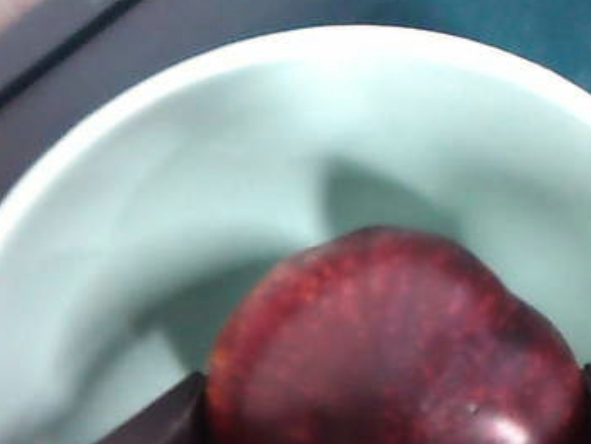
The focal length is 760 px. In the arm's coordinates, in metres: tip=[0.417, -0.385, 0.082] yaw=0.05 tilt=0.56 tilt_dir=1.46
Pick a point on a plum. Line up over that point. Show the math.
Plum: pixel (397, 416)
Going straight down, the gripper lands at: (404, 391)
Offset right in the image ~ -0.004 m
Offset up in the image ~ -0.002 m
Image right, in the arm's axes = (cos(yaw), sin(yaw)) = (cos(0.05), sin(0.05)) = (0.999, 0.050)
Image up, in the arm's axes = (-sin(yaw), cos(yaw)) = (-0.050, 0.999)
Move = offset right * image right + offset up * image up = -0.004 * (0.999, 0.050) + (-0.002) * (-0.050, 0.999) = (-0.004, -0.002) m
Target = tip + move = (0.417, -0.385) + (-0.004, -0.002) = (0.413, -0.387) m
Distance to move = sqrt((-0.004)**2 + (-0.002)**2) = 0.004 m
Lined up already (within 0.02 m)? 0.004 < 0.02, so yes
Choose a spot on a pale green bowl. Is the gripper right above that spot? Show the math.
Pale green bowl: pixel (100, 240)
Going straight down, the gripper lands at: (404, 391)
Offset right in the image ~ -0.050 m
Offset up in the image ~ 0.025 m
Image right, in the arm's axes = (cos(yaw), sin(yaw)) = (cos(0.05), sin(0.05)) = (0.999, 0.050)
Image up, in the arm's axes = (-sin(yaw), cos(yaw)) = (-0.050, 0.999)
Move = offset right * image right + offset up * image up = -0.050 * (0.999, 0.050) + 0.025 * (-0.050, 0.999) = (-0.051, 0.022) m
Target = tip + move = (0.417, -0.385) + (-0.051, 0.022) = (0.366, -0.363) m
Distance to move = sqrt((-0.051)**2 + 0.022**2) = 0.056 m
Lined up (within 0.02 m)? 0.056 >= 0.02, so no
